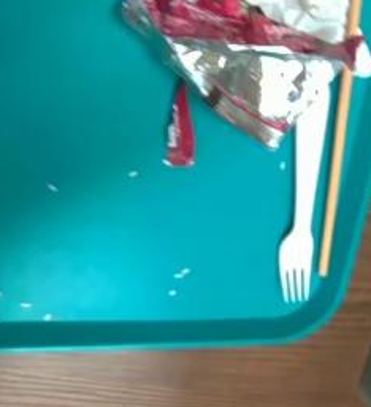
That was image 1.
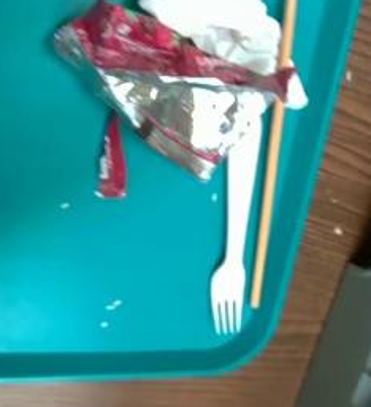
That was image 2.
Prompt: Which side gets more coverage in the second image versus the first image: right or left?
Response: Right

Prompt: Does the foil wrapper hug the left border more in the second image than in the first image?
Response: Yes

